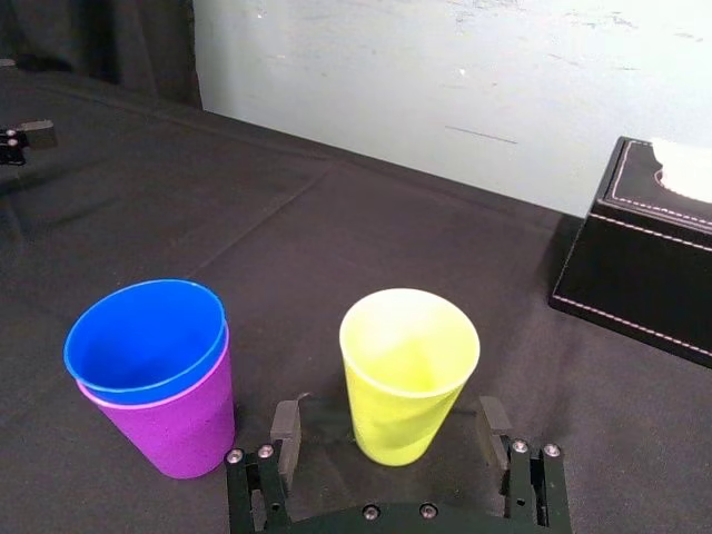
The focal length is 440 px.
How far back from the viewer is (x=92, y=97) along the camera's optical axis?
64.5 centimetres

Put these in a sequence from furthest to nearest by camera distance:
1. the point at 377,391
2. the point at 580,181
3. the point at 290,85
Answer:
1. the point at 290,85
2. the point at 580,181
3. the point at 377,391

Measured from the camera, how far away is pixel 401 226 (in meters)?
0.415

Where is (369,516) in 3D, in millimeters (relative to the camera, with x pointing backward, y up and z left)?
(-117, -66, -3)

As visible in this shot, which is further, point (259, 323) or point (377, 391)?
point (259, 323)

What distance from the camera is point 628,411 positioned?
270 millimetres

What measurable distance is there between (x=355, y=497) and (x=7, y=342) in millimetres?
255

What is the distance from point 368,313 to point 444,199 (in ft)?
0.883

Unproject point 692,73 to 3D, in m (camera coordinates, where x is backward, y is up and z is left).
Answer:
(-0.525, 0.242, -0.401)

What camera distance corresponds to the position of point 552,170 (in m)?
0.674

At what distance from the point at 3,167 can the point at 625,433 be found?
0.626 meters

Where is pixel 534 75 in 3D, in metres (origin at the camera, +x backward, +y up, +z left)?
(-0.614, 0.281, -0.246)

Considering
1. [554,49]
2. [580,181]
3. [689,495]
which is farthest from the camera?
[580,181]

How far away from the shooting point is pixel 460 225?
420 millimetres

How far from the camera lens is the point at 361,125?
809mm

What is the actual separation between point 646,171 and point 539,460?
0.254 m

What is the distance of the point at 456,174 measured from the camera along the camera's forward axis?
763mm

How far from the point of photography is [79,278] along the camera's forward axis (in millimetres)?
343

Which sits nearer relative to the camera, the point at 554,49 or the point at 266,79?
the point at 554,49

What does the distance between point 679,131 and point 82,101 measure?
82.3 cm

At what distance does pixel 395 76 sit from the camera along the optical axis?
2.371 feet

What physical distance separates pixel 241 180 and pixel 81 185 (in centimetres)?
16.4

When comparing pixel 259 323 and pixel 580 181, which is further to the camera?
pixel 580 181
